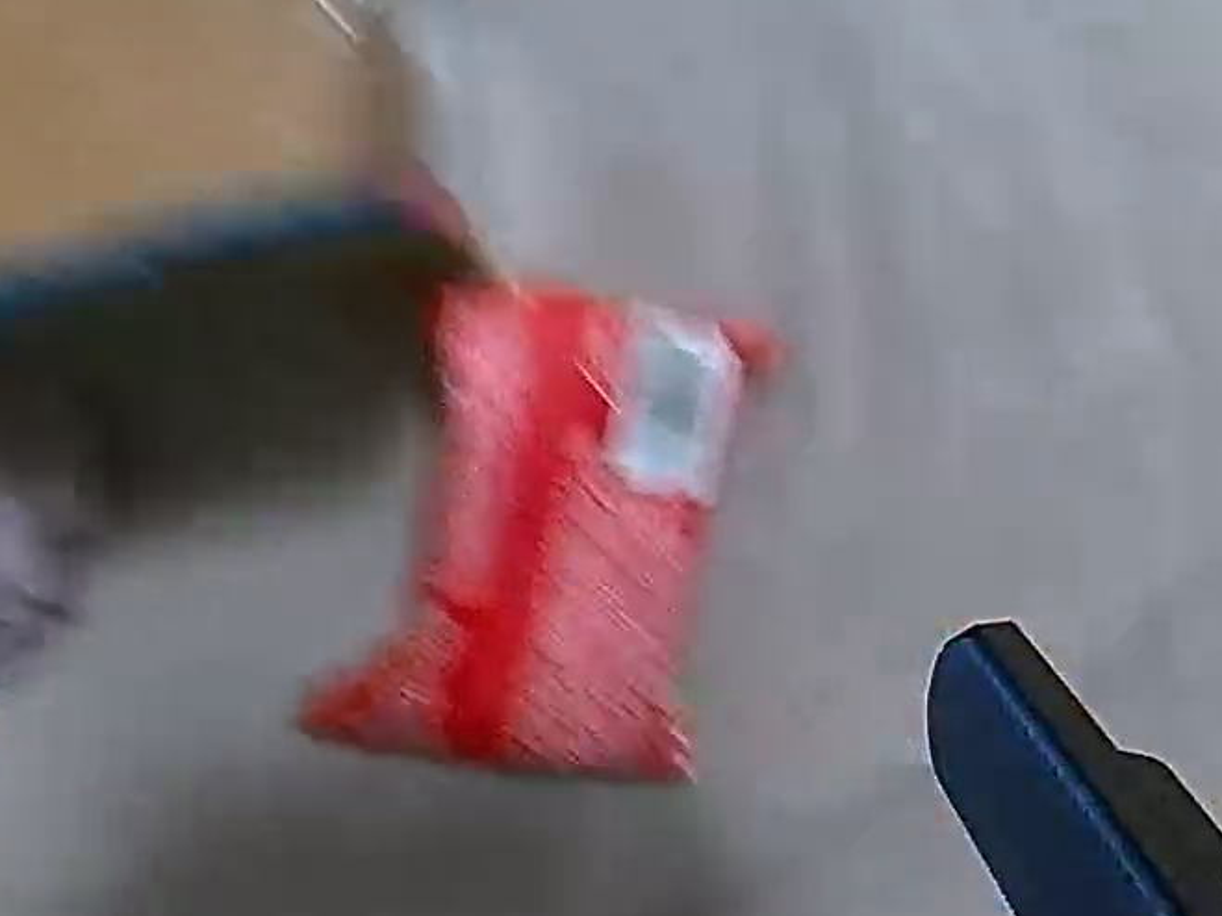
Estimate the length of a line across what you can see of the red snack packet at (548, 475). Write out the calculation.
Physical size ≈ 9.6 cm
Opposite edges: (491, 764), (585, 295)
Apparent size = √((585 - 491)² + (764 - 295)²) = 478 px
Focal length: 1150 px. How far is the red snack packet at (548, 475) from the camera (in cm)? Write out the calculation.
Depth = focal length · physical size / apparent size = 1150 · 9.6 / 478 = 23.1 cm
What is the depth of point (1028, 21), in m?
0.235
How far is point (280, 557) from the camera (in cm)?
23.5
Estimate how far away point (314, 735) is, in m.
0.230
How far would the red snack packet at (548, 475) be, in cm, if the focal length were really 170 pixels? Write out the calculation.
Depth = focal length · physical size / apparent size = 170 · 9.6 / 478 = 3.4 cm
